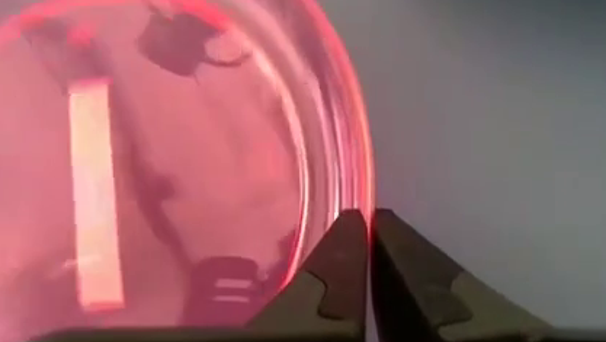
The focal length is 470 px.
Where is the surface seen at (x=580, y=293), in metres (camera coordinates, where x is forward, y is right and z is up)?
(0.105, 0.063, -0.028)

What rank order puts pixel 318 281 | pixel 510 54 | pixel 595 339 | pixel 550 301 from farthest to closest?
pixel 510 54 > pixel 550 301 > pixel 318 281 > pixel 595 339

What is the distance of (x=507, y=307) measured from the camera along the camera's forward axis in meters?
0.06

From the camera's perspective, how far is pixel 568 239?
0.11 meters

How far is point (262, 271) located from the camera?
136 mm

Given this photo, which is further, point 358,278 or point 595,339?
point 358,278

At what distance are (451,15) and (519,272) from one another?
0.08 m

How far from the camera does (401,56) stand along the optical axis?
14.1 cm

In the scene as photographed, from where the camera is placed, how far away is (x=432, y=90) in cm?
13.4

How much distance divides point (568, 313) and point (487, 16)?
8.3 centimetres

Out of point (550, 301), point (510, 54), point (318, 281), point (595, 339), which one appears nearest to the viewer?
point (595, 339)

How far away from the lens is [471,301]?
65 mm

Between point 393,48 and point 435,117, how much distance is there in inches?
1.05

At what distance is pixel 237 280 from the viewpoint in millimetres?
138

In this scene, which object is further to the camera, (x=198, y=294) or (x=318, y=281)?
(x=198, y=294)

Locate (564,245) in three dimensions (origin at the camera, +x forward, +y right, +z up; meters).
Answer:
(0.110, 0.062, -0.017)

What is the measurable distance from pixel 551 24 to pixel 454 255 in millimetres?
70

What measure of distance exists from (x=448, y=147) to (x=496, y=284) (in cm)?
3.7

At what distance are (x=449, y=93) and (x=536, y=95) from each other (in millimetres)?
23

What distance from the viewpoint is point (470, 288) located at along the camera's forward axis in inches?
2.67

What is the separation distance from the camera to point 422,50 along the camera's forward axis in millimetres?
139

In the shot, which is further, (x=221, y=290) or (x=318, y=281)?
(x=221, y=290)

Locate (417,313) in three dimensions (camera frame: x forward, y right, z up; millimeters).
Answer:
(67, 16, -20)
